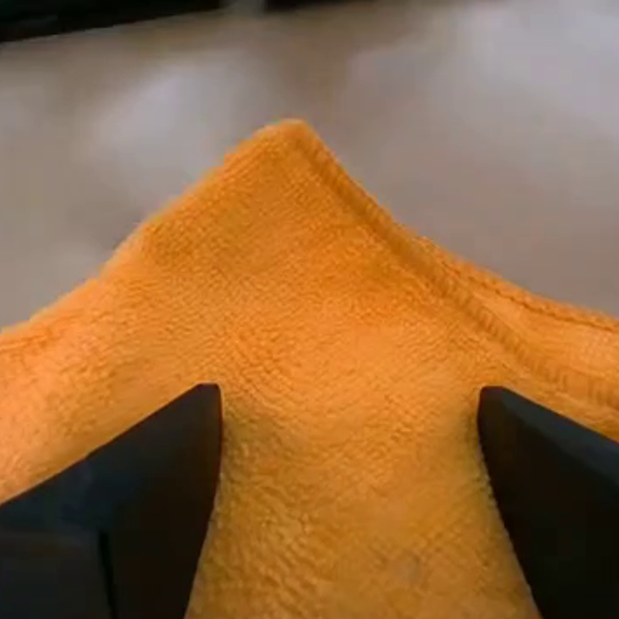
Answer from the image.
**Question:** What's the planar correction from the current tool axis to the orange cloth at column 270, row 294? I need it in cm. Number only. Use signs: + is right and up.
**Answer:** [-2.0, 1.3]

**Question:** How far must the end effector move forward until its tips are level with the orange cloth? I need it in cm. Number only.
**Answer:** 3.1

